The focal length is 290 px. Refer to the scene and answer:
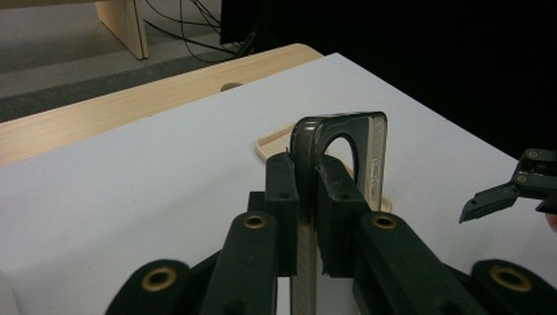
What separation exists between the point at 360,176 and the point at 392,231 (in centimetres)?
9.0

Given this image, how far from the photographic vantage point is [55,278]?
0.727 ft

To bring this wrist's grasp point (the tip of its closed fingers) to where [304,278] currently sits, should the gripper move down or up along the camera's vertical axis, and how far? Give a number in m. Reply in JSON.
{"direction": "down", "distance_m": 0.038}

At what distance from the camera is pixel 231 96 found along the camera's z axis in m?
0.427

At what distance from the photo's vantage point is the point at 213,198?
299 mm

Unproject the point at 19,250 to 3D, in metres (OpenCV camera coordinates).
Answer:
(-0.211, 0.075, 0.231)

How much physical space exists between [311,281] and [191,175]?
0.235m

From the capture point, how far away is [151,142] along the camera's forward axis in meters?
0.337

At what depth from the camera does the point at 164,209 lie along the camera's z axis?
0.921ft

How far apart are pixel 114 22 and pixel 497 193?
2.002 meters

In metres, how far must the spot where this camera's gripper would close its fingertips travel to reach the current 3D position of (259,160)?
0.236

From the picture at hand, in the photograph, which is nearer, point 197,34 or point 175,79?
point 175,79

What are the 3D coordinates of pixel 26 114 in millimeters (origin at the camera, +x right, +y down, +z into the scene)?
(-1073, -184, 1208)

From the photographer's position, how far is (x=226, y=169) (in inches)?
12.93

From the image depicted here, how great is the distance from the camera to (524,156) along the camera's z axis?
20.6cm

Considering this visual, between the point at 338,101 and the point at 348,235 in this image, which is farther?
the point at 338,101

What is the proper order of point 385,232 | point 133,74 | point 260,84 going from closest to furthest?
point 385,232 → point 260,84 → point 133,74

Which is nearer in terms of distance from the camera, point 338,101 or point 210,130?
point 210,130

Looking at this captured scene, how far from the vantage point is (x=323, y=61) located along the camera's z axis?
553 mm

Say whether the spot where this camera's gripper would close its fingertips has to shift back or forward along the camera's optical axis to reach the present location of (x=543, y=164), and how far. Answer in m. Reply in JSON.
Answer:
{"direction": "forward", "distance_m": 0.085}

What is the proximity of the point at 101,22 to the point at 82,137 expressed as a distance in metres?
1.930

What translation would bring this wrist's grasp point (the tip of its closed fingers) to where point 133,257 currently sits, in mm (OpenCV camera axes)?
(-134, 79, 130)

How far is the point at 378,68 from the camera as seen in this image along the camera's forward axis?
1079 millimetres

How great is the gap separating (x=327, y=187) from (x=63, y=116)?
418 millimetres

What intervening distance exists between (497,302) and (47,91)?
1.731 m

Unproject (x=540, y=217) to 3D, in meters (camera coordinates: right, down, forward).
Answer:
(0.335, 0.076, 0.362)

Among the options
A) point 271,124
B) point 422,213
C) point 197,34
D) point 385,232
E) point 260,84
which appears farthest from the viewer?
point 197,34
